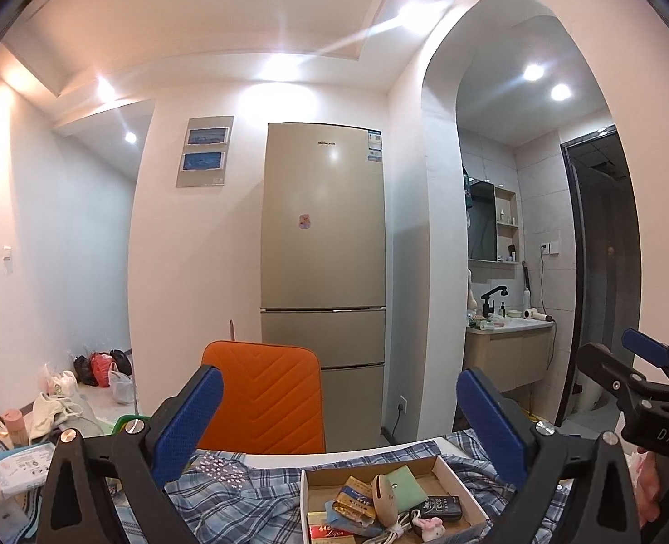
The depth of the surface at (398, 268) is 1.63 m.
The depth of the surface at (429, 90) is 1.27 m.
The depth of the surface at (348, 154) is 1.14 m.
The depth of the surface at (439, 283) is 1.29 m.
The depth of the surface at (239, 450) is 0.62 m.
